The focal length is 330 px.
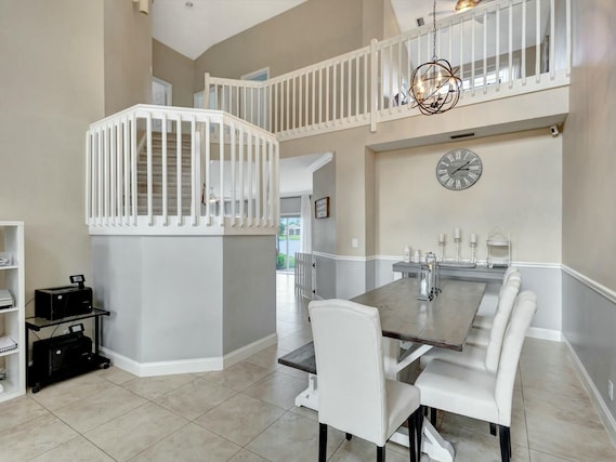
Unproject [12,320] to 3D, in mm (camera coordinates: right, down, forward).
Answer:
(-2414, 734, 2552)

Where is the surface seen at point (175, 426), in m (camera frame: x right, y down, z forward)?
(-0.88, 1.30, 2.11)

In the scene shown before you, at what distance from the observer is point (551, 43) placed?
11.7ft

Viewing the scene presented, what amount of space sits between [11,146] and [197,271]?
6.60ft

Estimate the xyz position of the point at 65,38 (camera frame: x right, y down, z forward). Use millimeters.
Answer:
(-2482, -1969, 3221)

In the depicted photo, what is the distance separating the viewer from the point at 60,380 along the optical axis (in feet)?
8.79

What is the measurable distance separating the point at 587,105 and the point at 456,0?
144 inches

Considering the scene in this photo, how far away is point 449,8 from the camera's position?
18.1 feet

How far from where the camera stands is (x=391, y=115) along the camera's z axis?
434 centimetres

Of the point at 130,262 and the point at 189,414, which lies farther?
the point at 130,262

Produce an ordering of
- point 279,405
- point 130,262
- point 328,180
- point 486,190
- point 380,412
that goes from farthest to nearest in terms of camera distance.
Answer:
point 328,180 > point 486,190 > point 130,262 > point 279,405 > point 380,412

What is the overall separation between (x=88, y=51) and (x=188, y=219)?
2.32m

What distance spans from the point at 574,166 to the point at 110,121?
4.51 meters

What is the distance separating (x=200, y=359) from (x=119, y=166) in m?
1.93

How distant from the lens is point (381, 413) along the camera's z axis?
4.77ft

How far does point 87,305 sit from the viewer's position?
115 inches

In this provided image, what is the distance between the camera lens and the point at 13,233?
8.28 ft

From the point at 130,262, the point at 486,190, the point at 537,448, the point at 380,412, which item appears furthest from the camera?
the point at 486,190

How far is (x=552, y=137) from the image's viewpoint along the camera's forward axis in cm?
395

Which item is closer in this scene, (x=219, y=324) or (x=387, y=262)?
(x=219, y=324)

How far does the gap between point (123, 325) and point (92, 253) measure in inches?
36.8

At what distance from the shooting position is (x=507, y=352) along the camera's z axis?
163 centimetres

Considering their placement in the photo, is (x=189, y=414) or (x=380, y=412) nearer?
(x=380, y=412)
